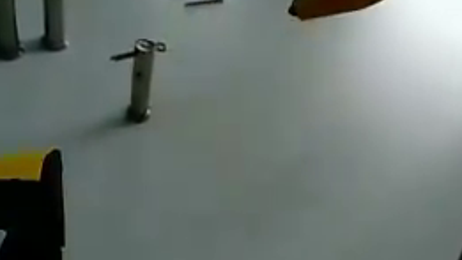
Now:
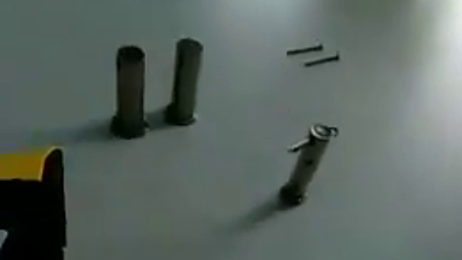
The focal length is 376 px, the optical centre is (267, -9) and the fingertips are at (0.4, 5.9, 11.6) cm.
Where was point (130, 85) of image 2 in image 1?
[4, 11]
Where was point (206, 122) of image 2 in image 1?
[72, 47]
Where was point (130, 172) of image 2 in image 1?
[1, 88]
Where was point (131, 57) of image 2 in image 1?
out of view
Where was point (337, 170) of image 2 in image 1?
[182, 88]
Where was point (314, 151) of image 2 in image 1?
[142, 63]
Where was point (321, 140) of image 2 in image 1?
[145, 53]
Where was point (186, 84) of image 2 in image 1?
[55, 11]
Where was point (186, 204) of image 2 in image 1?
[42, 115]
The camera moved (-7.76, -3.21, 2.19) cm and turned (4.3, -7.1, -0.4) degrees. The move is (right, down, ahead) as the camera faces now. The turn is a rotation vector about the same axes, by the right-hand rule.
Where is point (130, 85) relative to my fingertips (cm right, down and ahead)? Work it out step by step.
Same point in image 1: (4, 11)
Lens distortion: too large to triangulate
Depth by eye ≈ 22.9 cm
Right of the camera ≈ -9.0 cm
Down from the camera ≈ 6.2 cm
Offset = (right, down, depth) - fingertips = (-9.0, 6.2, 22.9) - (0.4, 5.9, 11.6) = (-9.4, 0.3, 11.3) cm
Would the fingertips close on that exact spot? no
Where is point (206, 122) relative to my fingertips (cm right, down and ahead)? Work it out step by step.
Same point in image 1: (72, 47)
Lens distortion: too large to triangulate
Depth by eye ≈ 27.7 cm
Right of the camera ≈ -4.8 cm
Down from the camera ≈ 10.3 cm
Offset = (right, down, depth) - fingertips = (-4.8, 10.3, 27.7) - (0.4, 5.9, 11.6) = (-5.2, 4.4, 16.1) cm
Would the fingertips close on that exact spot? no
